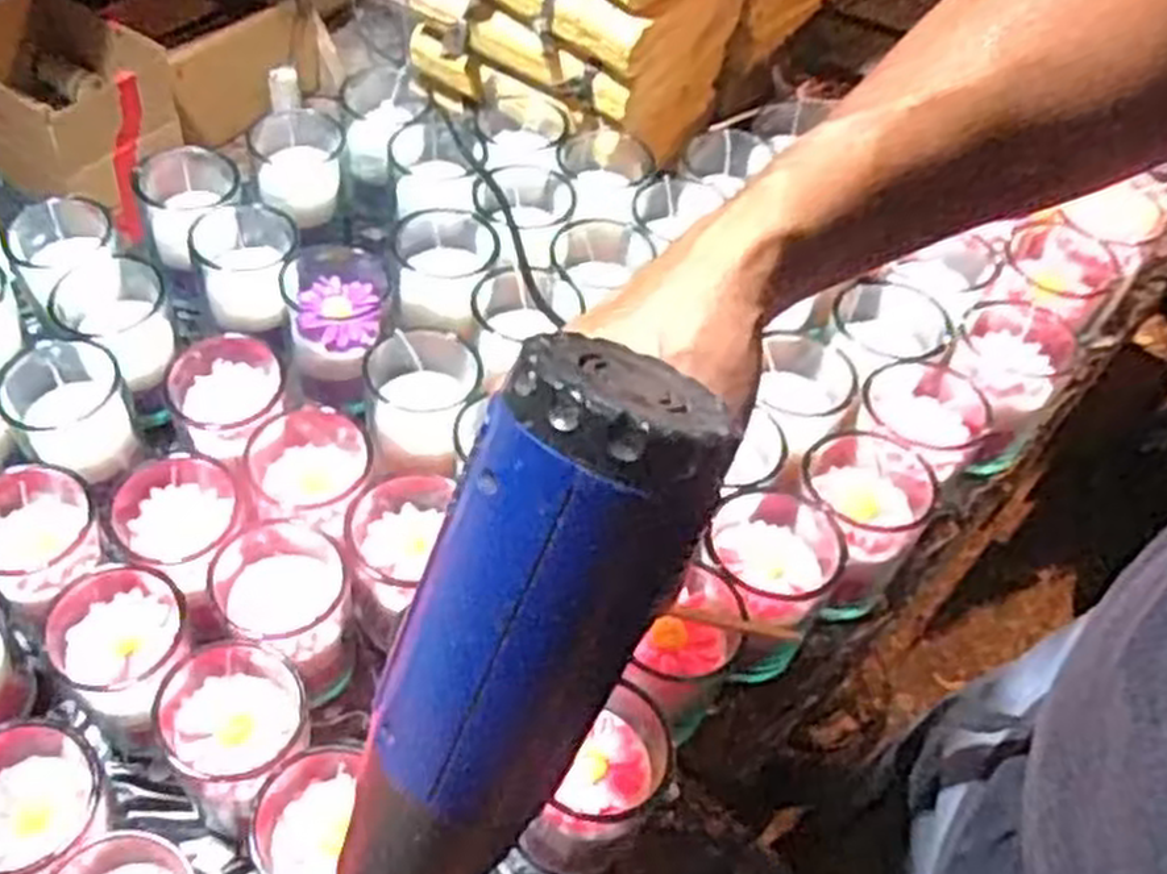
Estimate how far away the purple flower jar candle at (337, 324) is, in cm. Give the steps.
Opposite edges: (337, 244), (337, 404)
Real size ≈ 10.7 cm
Size in pixels = 404 − 244 = 160 px
Focal length ≈ 1020 px
Distance = focal length × real size ÷ size in pixels = 1020 × 10.7 ÷ 160 = 68.2 cm
